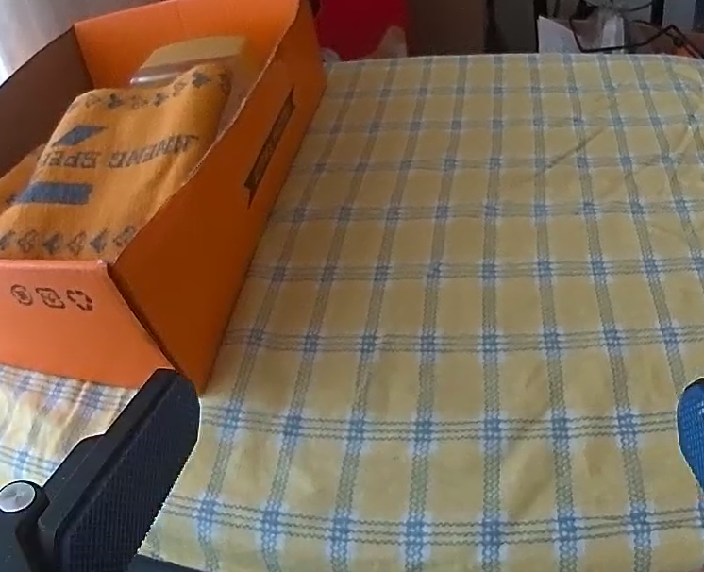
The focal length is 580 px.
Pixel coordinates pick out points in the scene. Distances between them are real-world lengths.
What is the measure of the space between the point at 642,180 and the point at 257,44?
313mm

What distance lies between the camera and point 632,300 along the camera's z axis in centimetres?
26.9

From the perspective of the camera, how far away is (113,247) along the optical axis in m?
0.29

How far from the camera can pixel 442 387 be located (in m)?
0.26

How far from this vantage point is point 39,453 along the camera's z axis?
0.27m

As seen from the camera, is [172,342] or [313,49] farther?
[313,49]

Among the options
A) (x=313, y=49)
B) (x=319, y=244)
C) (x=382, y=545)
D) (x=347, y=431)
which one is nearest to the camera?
(x=382, y=545)

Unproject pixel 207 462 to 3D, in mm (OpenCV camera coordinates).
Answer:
(-68, 81, 254)

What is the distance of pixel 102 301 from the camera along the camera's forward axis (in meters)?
0.23

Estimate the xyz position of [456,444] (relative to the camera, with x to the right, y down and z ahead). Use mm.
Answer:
(42, 68, 238)

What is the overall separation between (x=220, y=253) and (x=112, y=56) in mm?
307

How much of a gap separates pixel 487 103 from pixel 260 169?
0.19m

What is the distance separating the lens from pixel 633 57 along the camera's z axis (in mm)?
420

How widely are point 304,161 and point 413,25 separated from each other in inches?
18.19

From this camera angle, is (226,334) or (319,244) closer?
(226,334)

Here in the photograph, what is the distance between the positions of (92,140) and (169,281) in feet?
0.44

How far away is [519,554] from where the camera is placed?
199mm

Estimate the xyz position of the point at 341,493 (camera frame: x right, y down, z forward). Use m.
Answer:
(-0.006, 0.086, 0.232)

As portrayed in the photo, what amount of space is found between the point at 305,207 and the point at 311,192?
16 mm

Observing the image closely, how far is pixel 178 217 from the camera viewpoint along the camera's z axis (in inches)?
9.63

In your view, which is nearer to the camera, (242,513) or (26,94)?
(242,513)

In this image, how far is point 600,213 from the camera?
1.026ft

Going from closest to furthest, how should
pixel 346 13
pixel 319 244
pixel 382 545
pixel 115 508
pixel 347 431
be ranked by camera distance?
pixel 115 508, pixel 382 545, pixel 347 431, pixel 319 244, pixel 346 13
